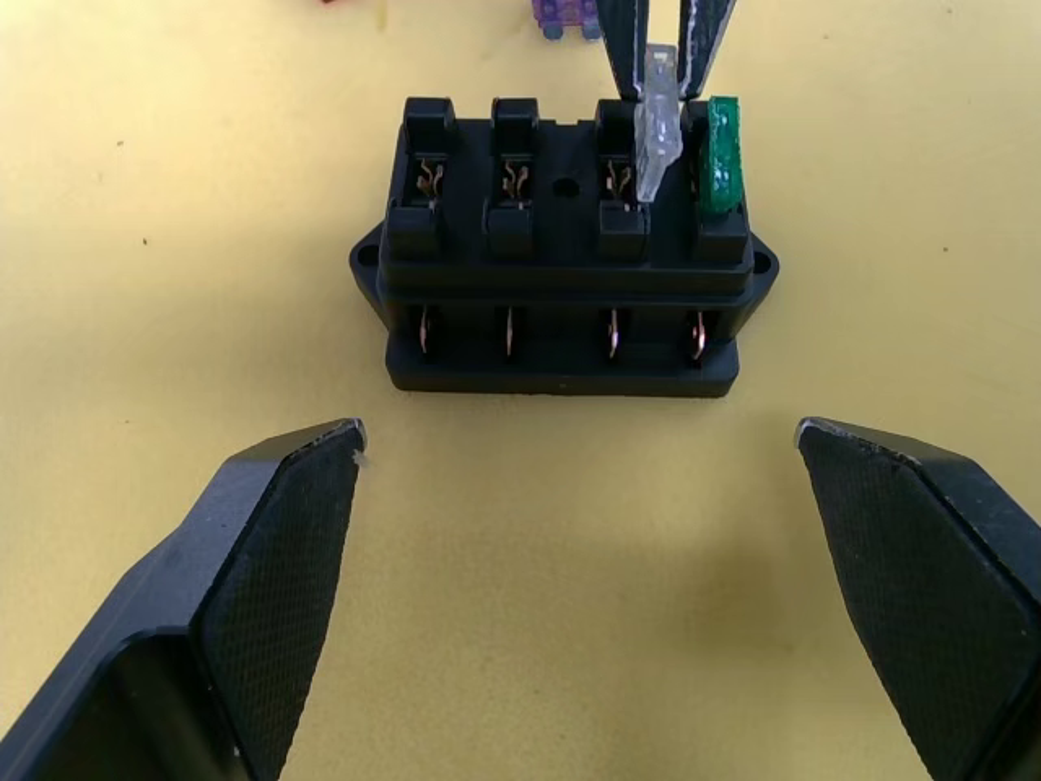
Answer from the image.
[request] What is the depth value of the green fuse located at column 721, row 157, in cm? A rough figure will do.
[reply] Roughly 9 centimeters
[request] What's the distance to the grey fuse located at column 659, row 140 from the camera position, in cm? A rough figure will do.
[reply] Roughly 9 centimeters
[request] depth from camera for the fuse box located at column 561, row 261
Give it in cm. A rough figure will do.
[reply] Roughly 10 centimeters
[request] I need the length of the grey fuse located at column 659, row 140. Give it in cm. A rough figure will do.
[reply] Roughly 2 centimeters
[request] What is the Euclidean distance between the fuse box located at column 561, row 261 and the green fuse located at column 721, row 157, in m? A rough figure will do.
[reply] Roughly 0.03 meters
